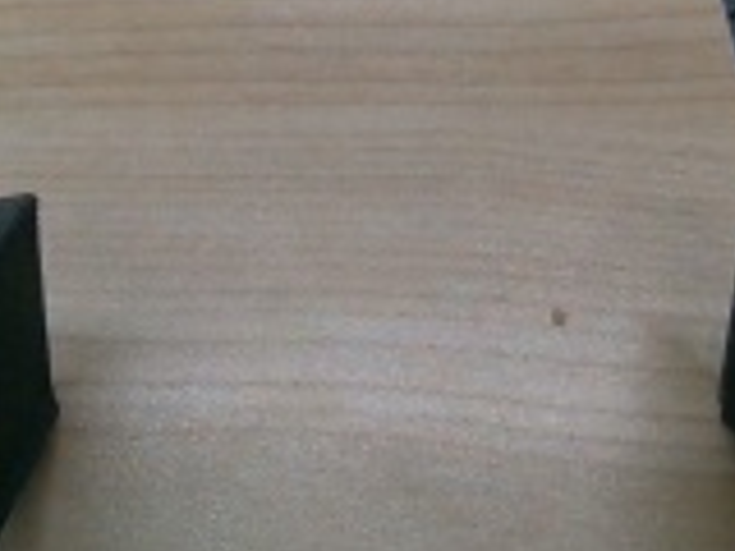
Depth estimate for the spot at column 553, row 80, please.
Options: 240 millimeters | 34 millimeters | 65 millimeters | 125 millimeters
125 millimeters
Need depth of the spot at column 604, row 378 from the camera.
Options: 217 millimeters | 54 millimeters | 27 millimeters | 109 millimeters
109 millimeters
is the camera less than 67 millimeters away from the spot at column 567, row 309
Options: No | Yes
No
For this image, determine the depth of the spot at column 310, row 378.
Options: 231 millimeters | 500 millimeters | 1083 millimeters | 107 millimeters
107 millimeters
